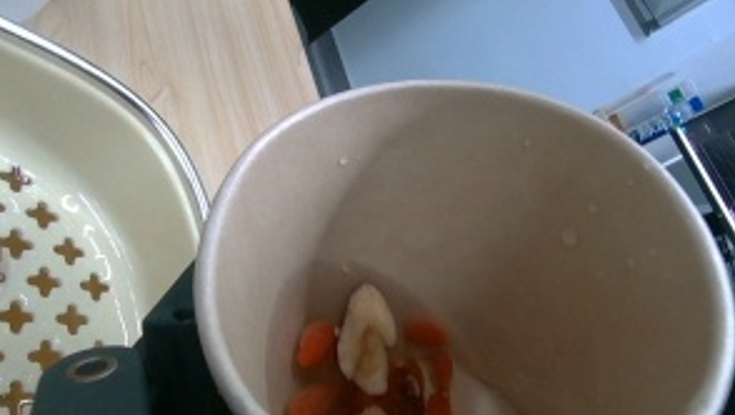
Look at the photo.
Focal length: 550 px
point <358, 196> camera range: 0.105 meters.
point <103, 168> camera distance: 0.148 meters.
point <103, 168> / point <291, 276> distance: 0.080 meters.
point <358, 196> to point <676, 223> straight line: 0.054 meters.
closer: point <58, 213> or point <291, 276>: Point <291, 276>.
